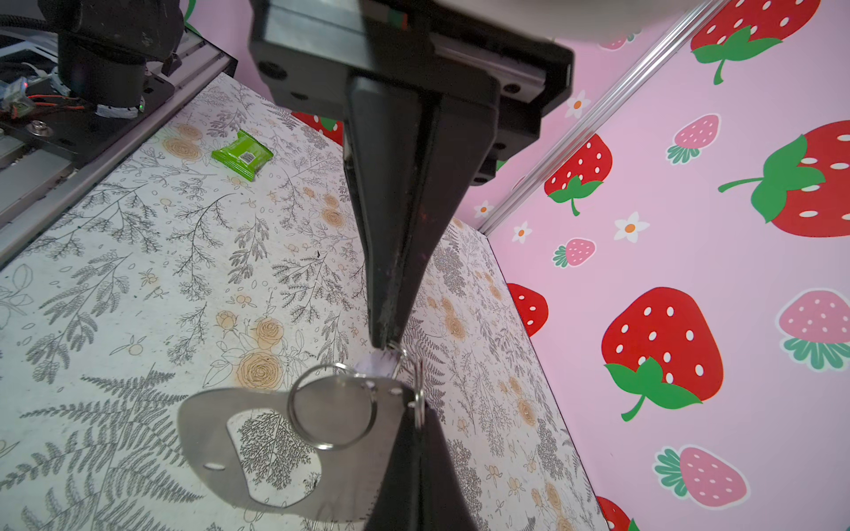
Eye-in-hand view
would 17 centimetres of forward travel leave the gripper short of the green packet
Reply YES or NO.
YES
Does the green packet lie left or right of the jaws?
I'm going with left.
